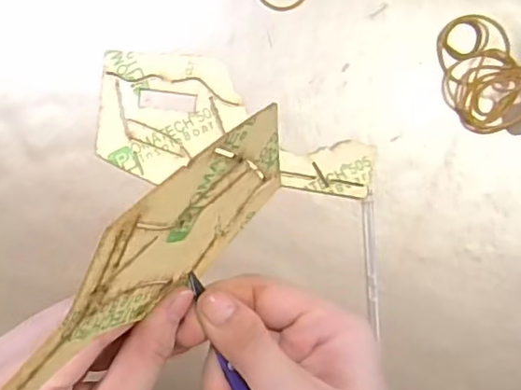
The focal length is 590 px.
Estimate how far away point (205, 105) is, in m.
0.354
